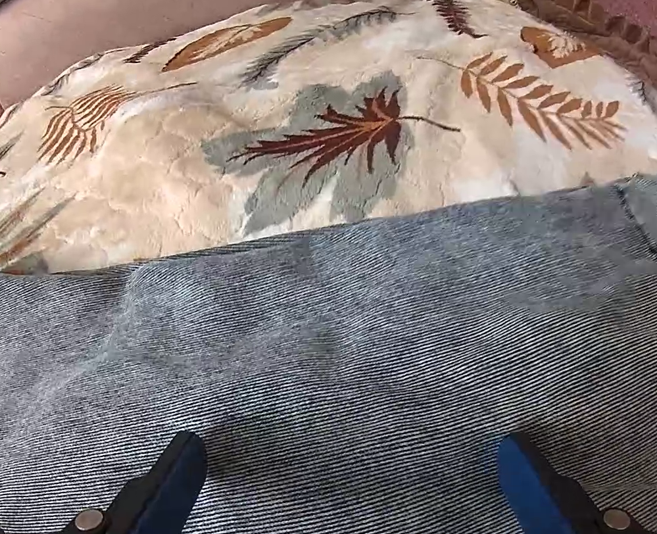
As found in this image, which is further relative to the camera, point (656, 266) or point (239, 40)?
point (239, 40)

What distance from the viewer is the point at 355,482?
0.099m

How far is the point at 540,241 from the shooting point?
152mm

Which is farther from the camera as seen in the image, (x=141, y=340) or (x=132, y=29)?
(x=132, y=29)

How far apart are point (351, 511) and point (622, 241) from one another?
0.162 m

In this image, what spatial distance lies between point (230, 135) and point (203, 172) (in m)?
0.037

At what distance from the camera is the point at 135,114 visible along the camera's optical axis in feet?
0.778

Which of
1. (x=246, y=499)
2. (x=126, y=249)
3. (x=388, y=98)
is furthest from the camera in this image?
(x=388, y=98)

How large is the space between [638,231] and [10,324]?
0.997 ft

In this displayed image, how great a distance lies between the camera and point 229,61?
0.334 meters

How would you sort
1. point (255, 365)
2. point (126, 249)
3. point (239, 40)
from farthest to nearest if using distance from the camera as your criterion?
point (239, 40)
point (126, 249)
point (255, 365)

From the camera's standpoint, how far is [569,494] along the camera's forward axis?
6.6 centimetres

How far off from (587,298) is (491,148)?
11.8cm

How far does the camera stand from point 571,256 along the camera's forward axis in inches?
5.74

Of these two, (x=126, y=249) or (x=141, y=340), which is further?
(x=126, y=249)

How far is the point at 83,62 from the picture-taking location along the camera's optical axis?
0.440 meters

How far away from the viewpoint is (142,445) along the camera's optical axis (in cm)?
11.0

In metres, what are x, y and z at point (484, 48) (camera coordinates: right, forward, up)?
(0.143, 0.326, 0.215)

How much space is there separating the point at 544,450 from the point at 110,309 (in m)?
0.171

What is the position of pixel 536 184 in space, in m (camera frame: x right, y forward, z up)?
(0.110, 0.193, 0.048)

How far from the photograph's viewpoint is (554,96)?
271 mm

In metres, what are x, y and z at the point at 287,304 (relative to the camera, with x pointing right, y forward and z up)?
(-0.015, 0.144, -0.013)

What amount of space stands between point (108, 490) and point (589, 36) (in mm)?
663
